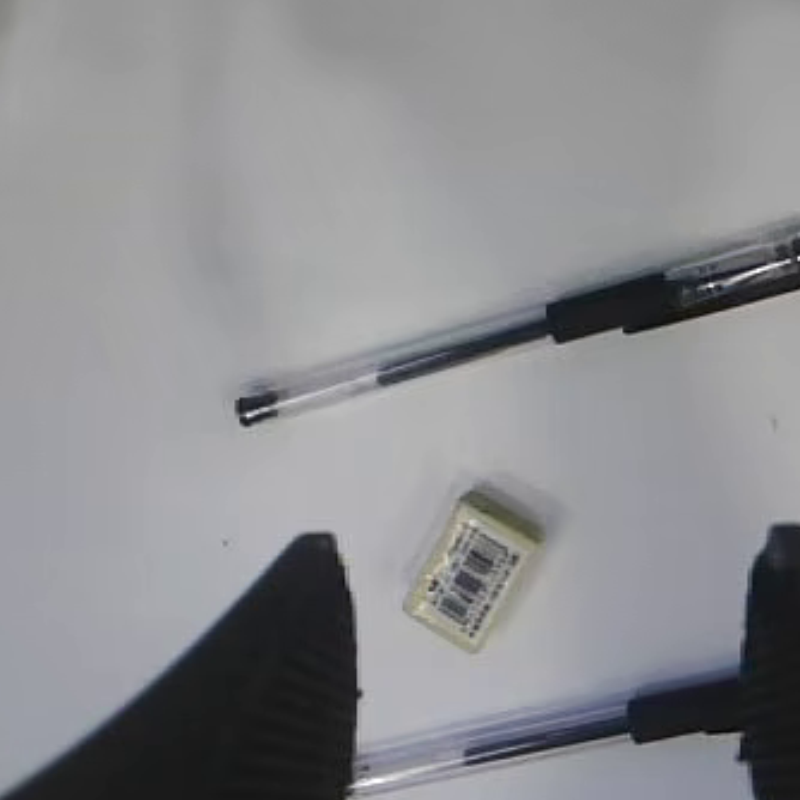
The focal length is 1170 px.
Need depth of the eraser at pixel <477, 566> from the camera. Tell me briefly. The eraser at pixel <477, 566> lies at roughly 283 millimetres from the camera.
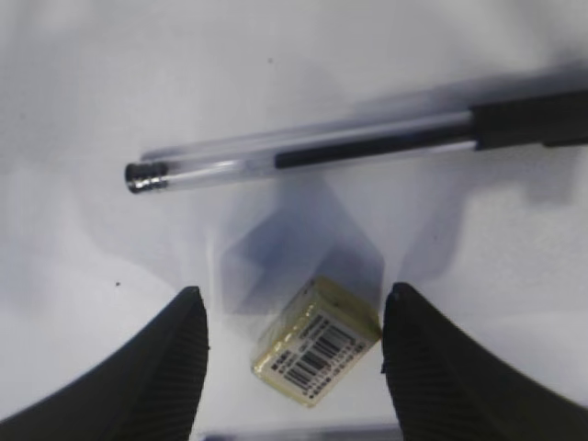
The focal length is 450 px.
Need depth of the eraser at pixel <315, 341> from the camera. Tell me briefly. The eraser at pixel <315, 341> lies at roughly 119 millimetres from the camera.
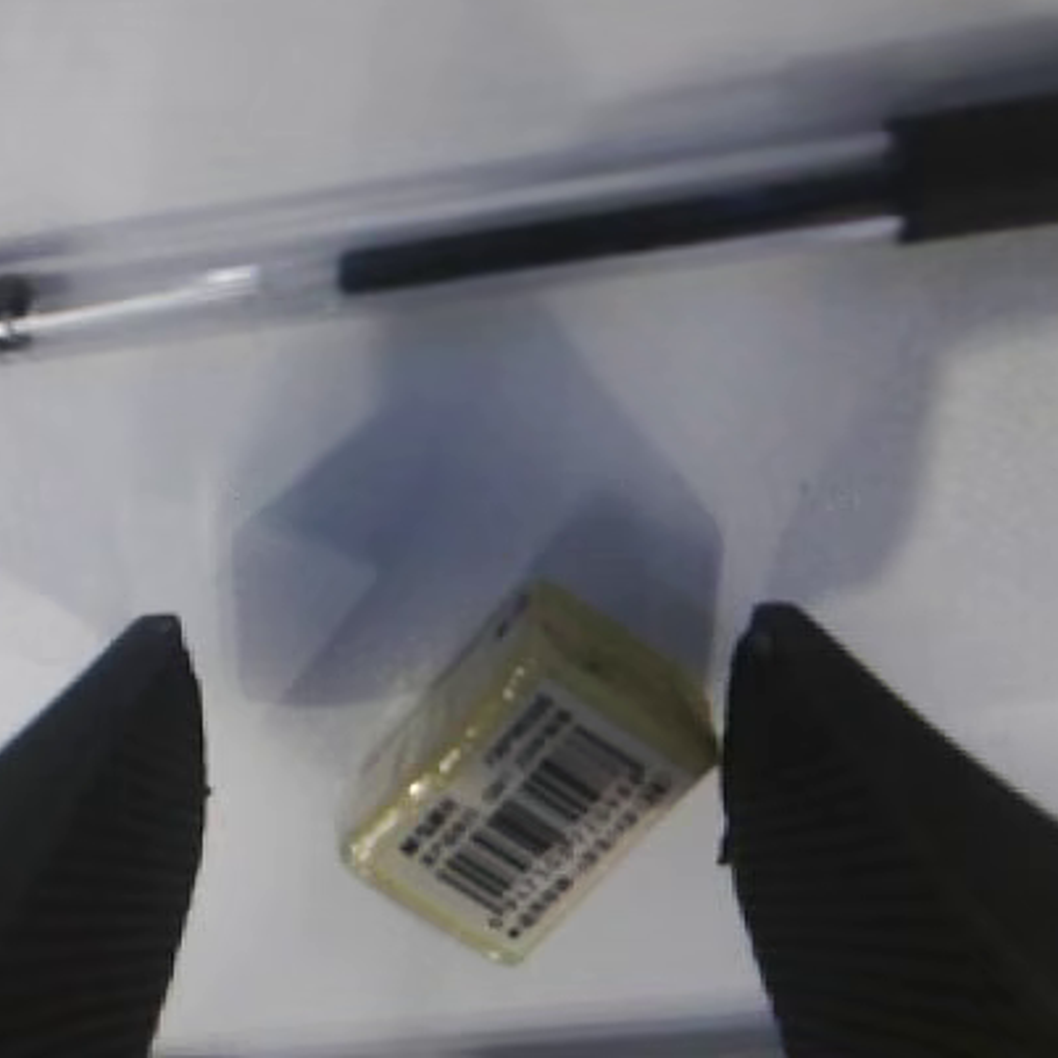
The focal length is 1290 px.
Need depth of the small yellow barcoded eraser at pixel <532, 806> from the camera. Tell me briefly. The small yellow barcoded eraser at pixel <532, 806> lies at roughly 120 millimetres from the camera.
